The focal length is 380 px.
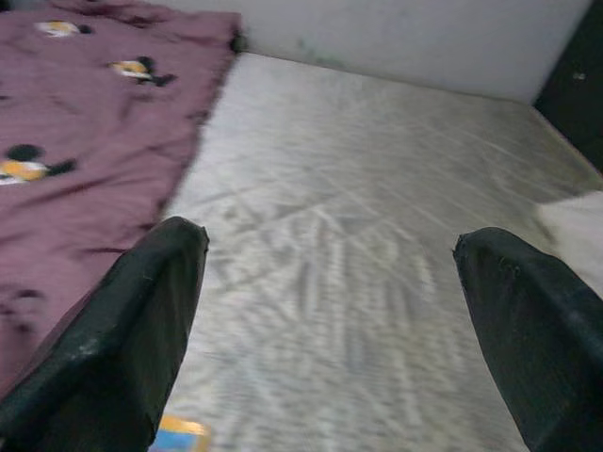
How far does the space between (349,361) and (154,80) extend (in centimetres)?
85.9

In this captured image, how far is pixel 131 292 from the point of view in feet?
0.211

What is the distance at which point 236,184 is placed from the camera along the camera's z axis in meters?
0.743

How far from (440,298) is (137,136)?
2.121ft

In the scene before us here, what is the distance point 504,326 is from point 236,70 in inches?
48.49

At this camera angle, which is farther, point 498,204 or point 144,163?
point 498,204

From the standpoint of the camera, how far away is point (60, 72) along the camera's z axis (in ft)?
3.048

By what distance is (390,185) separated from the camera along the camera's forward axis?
833 millimetres

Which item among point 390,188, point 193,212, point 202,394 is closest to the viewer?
point 202,394

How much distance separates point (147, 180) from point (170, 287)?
0.652 meters

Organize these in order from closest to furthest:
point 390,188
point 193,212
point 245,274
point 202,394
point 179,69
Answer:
1. point 202,394
2. point 245,274
3. point 193,212
4. point 390,188
5. point 179,69

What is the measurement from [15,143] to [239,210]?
1.420 feet

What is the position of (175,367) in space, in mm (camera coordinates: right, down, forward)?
(-27, 32, 84)

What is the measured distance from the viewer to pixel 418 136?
1046 millimetres

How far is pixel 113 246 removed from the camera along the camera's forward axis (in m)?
0.546

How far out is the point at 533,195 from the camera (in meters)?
0.909

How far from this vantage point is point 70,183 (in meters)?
0.632

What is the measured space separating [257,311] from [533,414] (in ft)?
1.576

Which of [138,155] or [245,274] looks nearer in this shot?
[245,274]

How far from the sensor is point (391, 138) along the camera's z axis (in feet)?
3.290

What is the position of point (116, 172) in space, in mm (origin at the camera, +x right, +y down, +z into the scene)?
(-325, -88, 672)

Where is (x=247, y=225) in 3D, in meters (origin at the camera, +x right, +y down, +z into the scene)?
(-0.094, 0.004, 0.660)
